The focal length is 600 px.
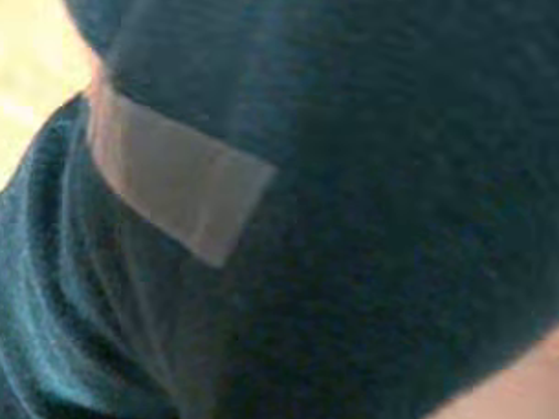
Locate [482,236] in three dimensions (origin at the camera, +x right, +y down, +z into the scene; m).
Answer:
(0.066, 0.009, 0.199)

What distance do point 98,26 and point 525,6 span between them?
14.7cm

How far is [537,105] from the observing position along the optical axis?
8.01 inches

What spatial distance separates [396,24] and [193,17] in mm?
69

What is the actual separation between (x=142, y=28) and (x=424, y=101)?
0.100 meters

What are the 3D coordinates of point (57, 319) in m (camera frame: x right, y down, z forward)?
(-0.057, 0.028, 0.149)

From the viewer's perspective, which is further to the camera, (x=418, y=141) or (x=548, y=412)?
(x=548, y=412)

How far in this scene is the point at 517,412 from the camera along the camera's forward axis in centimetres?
21.8

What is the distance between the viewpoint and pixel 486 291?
200mm

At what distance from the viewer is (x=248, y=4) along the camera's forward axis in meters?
0.201

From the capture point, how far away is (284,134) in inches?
7.42

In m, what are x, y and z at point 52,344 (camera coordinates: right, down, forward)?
(-0.059, 0.035, 0.151)

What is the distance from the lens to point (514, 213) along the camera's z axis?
20.3 cm

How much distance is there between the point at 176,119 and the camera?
19.5 cm

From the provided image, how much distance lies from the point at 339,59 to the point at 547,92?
71 millimetres

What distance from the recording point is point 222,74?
0.197m

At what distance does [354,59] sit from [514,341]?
110mm

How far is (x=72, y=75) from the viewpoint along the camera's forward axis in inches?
8.40

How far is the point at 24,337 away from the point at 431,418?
144mm
